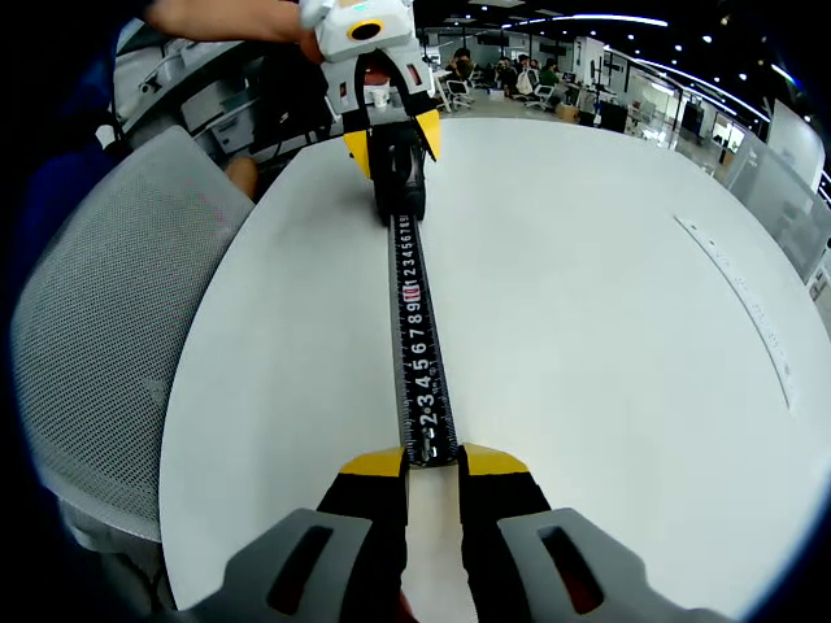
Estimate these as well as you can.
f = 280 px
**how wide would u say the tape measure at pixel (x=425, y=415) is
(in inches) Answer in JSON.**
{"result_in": 1}

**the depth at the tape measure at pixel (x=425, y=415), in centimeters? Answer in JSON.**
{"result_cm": 12}

